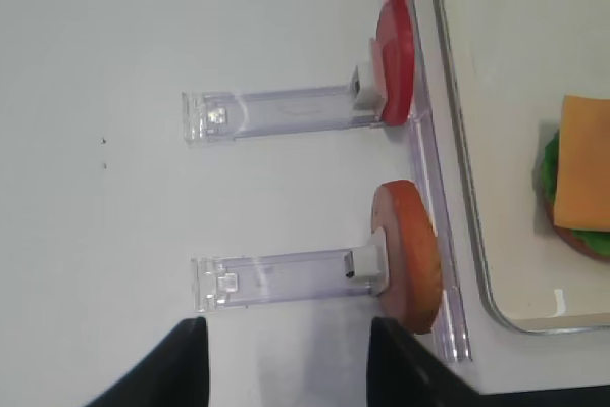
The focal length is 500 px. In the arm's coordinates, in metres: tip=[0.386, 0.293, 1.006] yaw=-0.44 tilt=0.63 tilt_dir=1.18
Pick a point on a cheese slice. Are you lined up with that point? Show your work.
Cheese slice: pixel (581, 208)
Where the gripper would land if it went straight down: (295, 347)
Error right in the image: about 0.183 m
Error up in the image: about 0.084 m
Image right, in the arm's axes = (cos(yaw), sin(yaw)) = (cos(-0.44), sin(-0.44)) = (0.905, -0.426)
Image up, in the arm's axes = (-sin(yaw), cos(yaw)) = (0.426, 0.905)
Move = error right * image right + error up * image up = 0.183 * (0.905, -0.426) + 0.084 * (0.426, 0.905) = (0.201, -0.002) m
New position = tip + move = (0.386, 0.293) + (0.201, -0.002) = (0.587, 0.291) m
Distance to move = sqrt(0.201^2 + (-0.002)^2) = 0.201 m
Lined up (within 0.02 m)? 0.201 >= 0.02, so no
